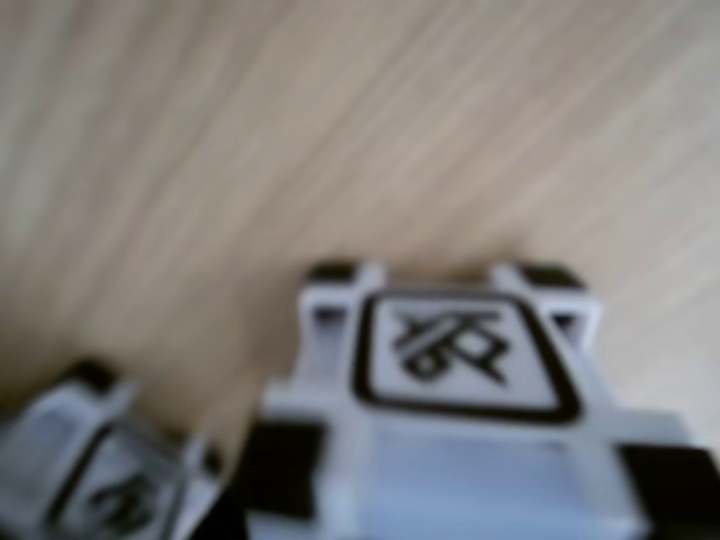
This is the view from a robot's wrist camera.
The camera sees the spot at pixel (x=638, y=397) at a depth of 4.4 inches.
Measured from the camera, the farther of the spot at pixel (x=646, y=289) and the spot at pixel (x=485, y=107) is the spot at pixel (x=646, y=289).
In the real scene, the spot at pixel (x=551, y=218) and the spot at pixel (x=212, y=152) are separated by 4.0 inches, point to point.
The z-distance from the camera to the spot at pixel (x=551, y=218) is 3.3 inches.
